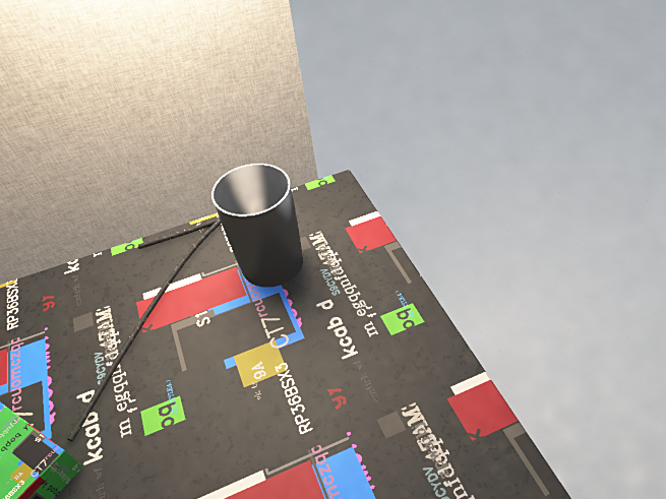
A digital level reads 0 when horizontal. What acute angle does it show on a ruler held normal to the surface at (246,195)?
1°

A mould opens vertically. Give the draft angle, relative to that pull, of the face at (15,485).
90°

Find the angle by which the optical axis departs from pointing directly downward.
43°

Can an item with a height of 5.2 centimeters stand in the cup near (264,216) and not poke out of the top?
yes

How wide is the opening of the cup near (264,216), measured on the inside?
7.4 centimeters

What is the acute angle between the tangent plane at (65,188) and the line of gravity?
0°

